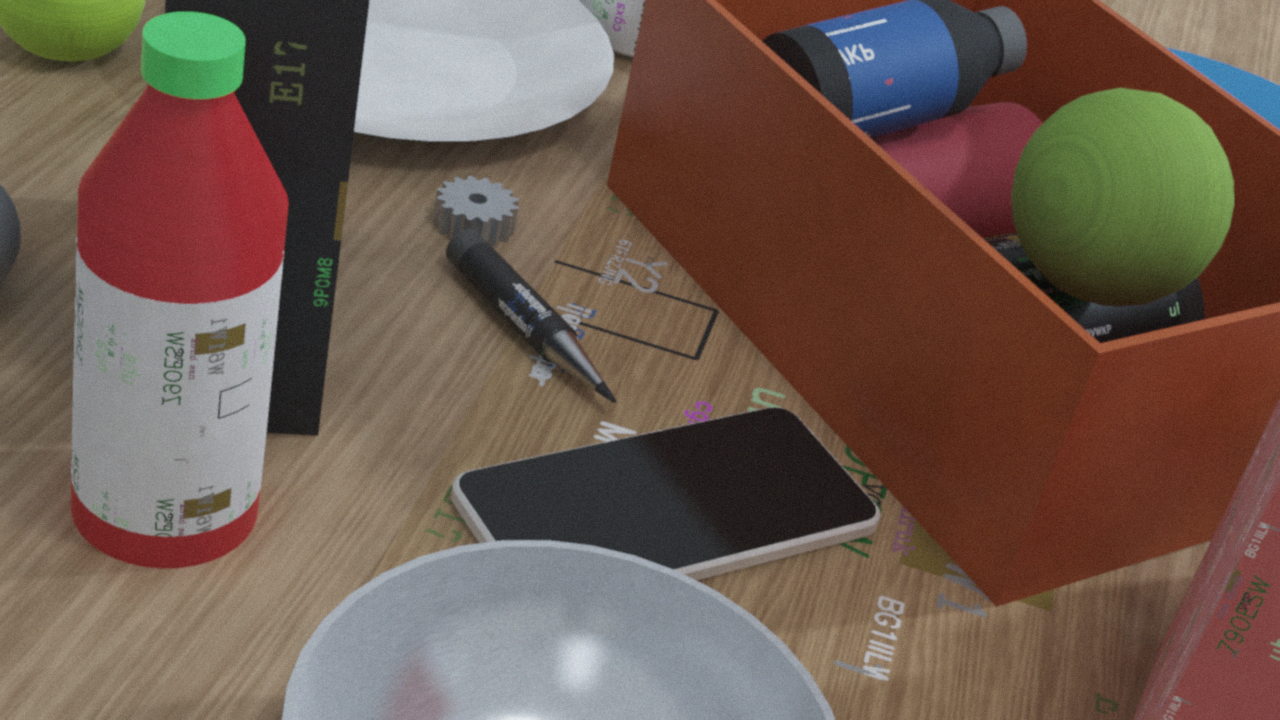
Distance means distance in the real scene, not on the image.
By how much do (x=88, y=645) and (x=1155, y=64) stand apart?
0.530m

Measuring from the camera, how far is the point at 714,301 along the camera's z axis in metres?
0.865

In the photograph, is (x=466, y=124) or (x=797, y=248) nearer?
(x=797, y=248)

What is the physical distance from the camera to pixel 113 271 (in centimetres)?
60.3

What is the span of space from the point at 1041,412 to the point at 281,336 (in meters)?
0.275

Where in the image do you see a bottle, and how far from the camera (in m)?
(903, 60), 0.834 m

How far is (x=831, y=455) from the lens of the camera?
2.552ft

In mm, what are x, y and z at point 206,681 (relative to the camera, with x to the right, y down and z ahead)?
(-140, 104, 633)

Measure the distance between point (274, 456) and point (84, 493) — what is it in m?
0.083

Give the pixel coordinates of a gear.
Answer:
(476, 209)

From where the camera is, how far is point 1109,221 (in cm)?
71.5

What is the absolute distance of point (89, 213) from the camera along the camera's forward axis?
601mm

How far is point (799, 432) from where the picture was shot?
0.786 meters

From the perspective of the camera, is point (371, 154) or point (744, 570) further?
point (371, 154)

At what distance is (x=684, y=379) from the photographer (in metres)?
0.814

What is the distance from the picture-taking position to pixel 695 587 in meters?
0.629

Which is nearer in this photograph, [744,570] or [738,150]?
[744,570]

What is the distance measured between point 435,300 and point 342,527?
151 millimetres

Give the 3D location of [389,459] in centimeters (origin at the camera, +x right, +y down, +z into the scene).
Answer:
(-9.5, 3.8, 73.9)
